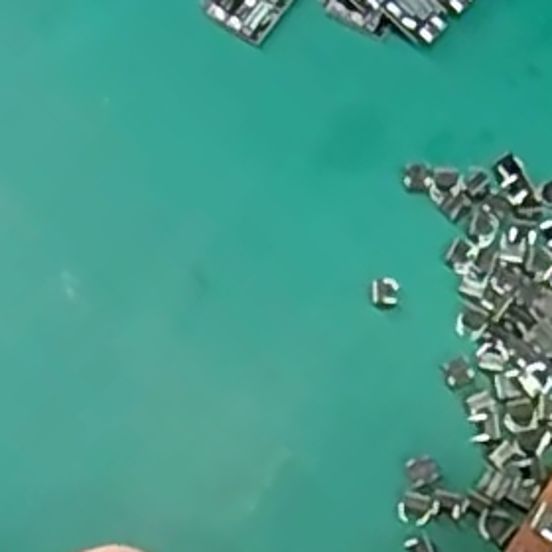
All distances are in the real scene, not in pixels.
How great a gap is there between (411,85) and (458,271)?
4.9 cm

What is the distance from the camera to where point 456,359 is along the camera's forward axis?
24.9cm

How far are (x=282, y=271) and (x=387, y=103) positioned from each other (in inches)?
1.94

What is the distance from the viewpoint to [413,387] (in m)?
0.250

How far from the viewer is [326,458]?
0.249 metres

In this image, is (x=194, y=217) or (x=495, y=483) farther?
(x=194, y=217)

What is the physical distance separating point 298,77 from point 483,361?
0.280 feet

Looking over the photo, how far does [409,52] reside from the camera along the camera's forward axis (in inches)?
10.77

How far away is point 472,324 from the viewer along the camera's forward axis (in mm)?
252

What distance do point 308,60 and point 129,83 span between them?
45mm

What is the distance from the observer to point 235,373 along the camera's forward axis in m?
0.261

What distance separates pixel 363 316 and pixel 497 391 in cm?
3.6

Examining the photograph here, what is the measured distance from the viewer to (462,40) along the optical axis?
0.272 m

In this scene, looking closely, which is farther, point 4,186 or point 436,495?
point 4,186

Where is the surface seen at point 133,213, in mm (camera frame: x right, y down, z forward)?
(-34, -15, 272)

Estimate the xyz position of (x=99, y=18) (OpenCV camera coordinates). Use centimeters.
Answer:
(-4.4, -6.5, 28.7)

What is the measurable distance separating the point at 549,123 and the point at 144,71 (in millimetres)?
101

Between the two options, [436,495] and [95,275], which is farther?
[95,275]

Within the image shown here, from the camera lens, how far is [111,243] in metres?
0.270

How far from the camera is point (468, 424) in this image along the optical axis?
0.245 meters

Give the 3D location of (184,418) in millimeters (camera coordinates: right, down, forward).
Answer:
(-21, 33, 258)
